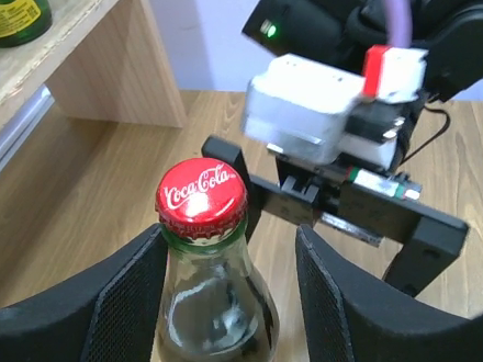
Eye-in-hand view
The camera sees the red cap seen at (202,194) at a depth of 131 millimeters.
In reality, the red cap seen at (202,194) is 28 millimeters wide.
